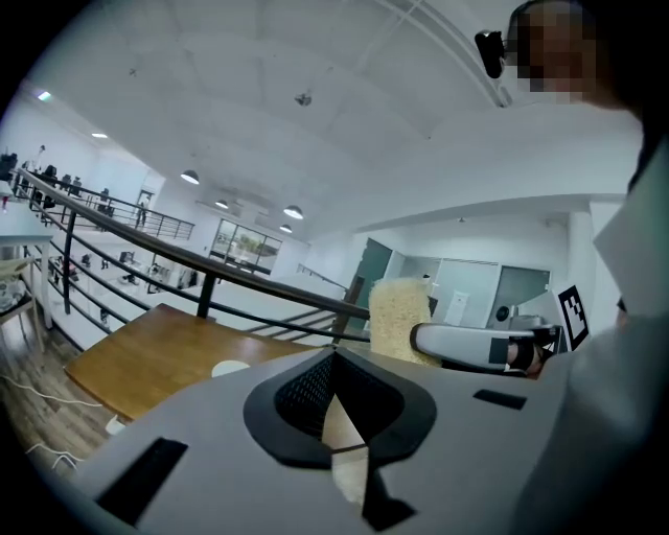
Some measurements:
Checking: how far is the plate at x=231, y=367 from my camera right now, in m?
0.469 meters
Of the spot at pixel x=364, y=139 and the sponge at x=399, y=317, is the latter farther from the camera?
no
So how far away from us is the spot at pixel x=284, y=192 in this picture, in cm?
503.6 centimeters
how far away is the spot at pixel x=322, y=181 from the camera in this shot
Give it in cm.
402.2 centimeters
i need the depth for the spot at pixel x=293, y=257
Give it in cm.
646.8 centimeters
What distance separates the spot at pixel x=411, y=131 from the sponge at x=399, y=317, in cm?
313.3 centimeters
